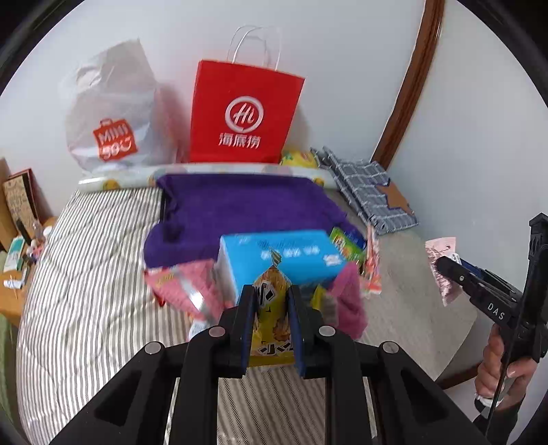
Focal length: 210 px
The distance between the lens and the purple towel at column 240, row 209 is 38.9 cm.
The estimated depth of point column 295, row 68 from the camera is 42.3 cm.
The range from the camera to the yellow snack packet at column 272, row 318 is 11.4 cm.
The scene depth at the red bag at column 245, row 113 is 39.8 cm.
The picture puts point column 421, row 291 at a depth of 33.9 cm.
